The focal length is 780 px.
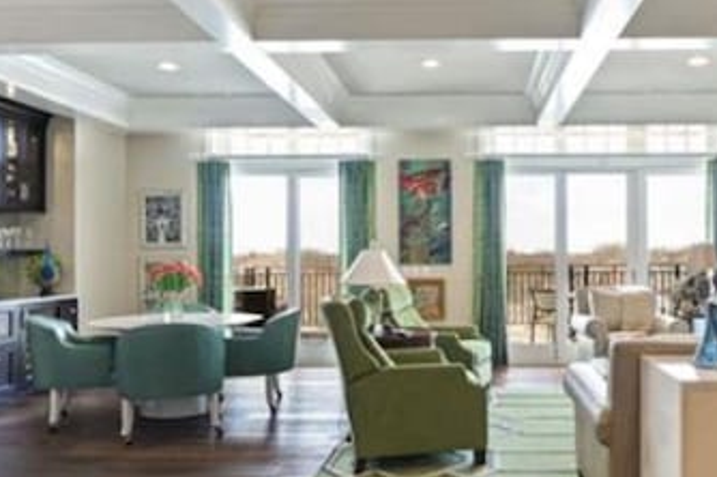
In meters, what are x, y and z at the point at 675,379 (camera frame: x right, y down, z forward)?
(1.06, 0.47, 2.48)

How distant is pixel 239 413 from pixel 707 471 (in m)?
4.30

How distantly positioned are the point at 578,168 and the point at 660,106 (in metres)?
1.10

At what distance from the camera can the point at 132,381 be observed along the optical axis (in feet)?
17.4

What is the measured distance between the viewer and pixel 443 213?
27.8 ft

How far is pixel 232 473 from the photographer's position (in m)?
4.50

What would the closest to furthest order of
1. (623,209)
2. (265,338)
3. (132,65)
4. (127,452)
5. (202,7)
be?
1. (202,7)
2. (127,452)
3. (265,338)
4. (132,65)
5. (623,209)

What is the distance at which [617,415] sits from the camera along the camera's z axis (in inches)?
122

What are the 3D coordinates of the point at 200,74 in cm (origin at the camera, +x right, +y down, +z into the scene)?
(-138, -147, 733)

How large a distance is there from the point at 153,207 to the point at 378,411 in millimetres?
5451

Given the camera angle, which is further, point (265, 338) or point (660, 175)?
point (660, 175)

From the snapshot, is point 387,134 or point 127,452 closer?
point 127,452

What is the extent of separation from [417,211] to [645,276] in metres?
2.59

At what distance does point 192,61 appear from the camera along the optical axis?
6862 millimetres

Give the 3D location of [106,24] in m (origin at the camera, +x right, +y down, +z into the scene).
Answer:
(-1.54, -1.33, 5.17)

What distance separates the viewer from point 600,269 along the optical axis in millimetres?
8344

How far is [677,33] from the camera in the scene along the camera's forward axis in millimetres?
4631

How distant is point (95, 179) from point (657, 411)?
6.99m

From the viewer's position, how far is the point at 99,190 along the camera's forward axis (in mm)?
8604

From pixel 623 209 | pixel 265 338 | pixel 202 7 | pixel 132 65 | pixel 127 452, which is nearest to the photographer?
pixel 202 7

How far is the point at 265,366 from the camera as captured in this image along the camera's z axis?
6.00 meters

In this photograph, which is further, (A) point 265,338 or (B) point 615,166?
(B) point 615,166

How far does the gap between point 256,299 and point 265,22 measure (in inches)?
150
